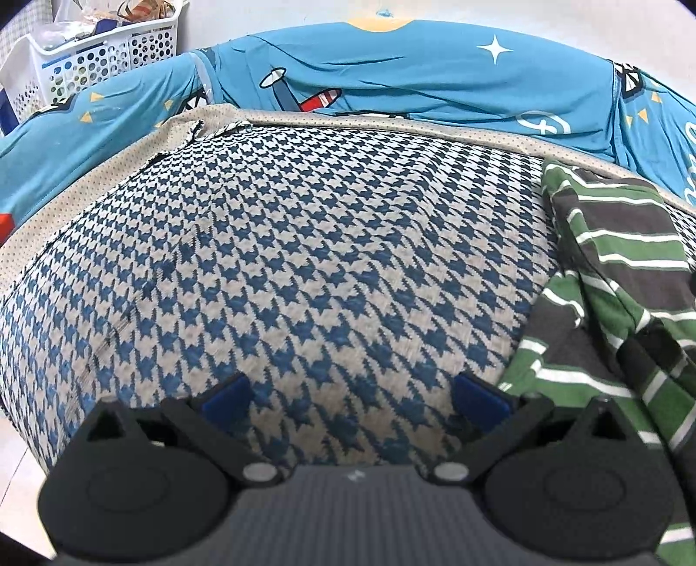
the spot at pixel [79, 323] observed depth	18cm.
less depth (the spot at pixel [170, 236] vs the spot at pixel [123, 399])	The spot at pixel [123, 399].
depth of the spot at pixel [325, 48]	39cm.
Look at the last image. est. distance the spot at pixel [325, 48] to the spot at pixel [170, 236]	38cm.
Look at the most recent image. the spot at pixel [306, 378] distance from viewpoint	16cm.
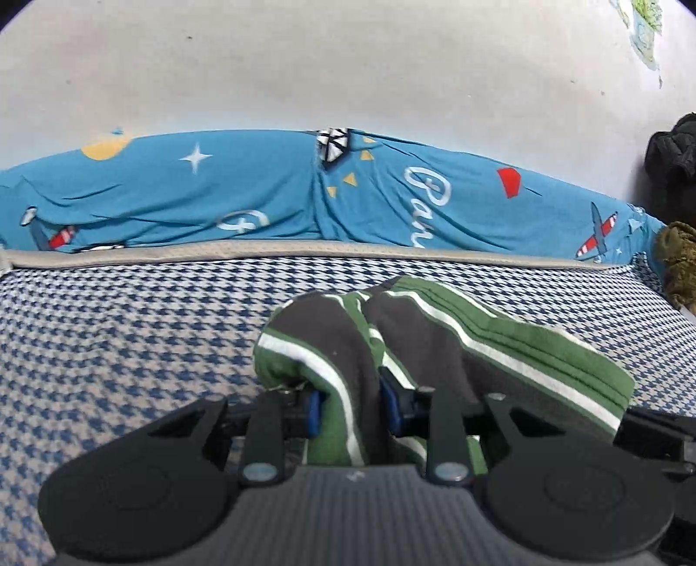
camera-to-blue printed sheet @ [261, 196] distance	44cm.
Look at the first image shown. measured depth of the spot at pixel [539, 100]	32cm.
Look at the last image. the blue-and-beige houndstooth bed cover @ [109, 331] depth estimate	27cm.
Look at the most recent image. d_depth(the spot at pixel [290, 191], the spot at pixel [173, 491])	40cm.
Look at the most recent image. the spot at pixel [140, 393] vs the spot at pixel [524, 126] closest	The spot at pixel [140, 393].
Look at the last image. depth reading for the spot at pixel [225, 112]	43cm.
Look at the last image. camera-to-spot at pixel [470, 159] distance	50cm.
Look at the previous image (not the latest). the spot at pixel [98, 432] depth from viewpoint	6cm.
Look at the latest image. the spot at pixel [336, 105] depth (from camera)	46cm.
